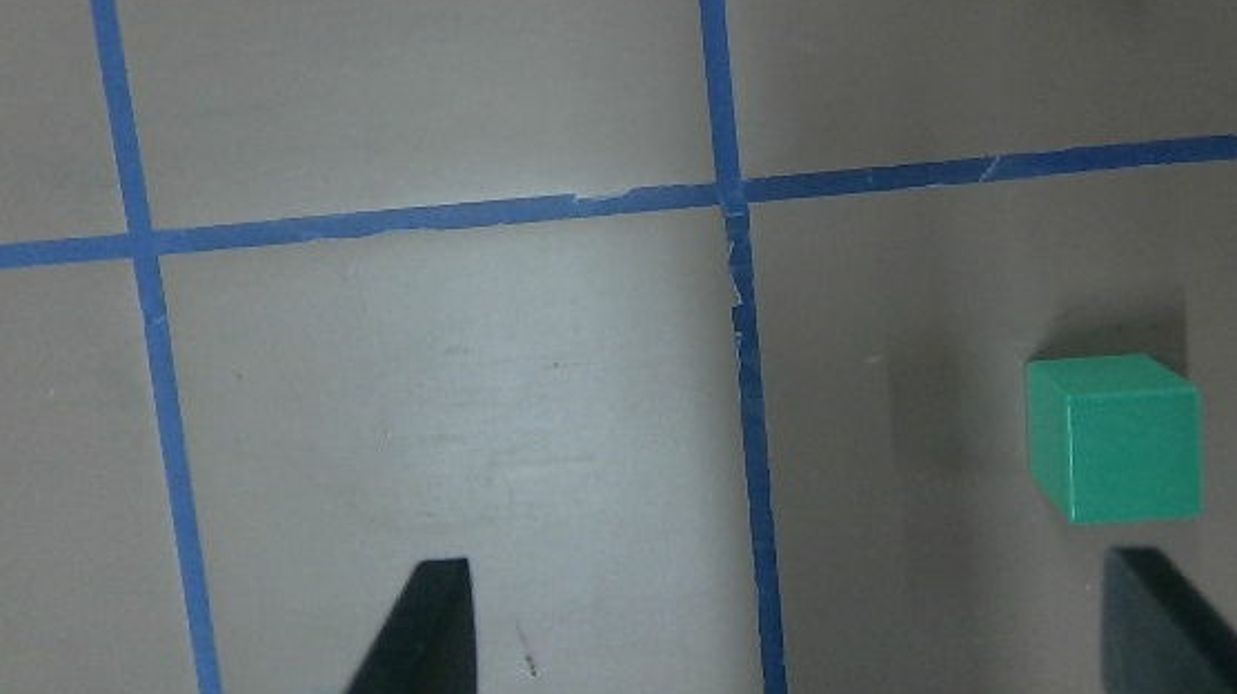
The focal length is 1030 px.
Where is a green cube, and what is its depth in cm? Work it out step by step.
Position in the image: (1115, 437)
Edges: (1029, 443), (1202, 434)
Size in pixels = sqrt((1202 - 1029)**2 + (443 - 434)**2) = 173 px
Actual size ~ 6.4 cm
Depth = focal length * actual size / size in pixels = 1030 * 6.4 / 173 = 38.1 cm
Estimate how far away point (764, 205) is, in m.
0.41
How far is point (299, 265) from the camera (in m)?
0.42
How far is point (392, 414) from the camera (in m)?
0.42
